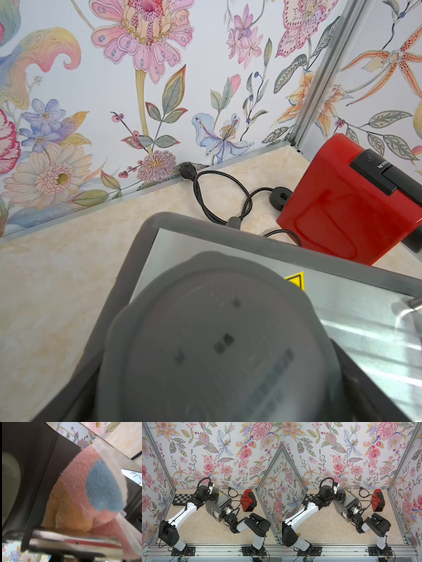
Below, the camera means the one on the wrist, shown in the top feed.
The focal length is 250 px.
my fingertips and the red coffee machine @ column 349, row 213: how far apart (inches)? 15.0 in
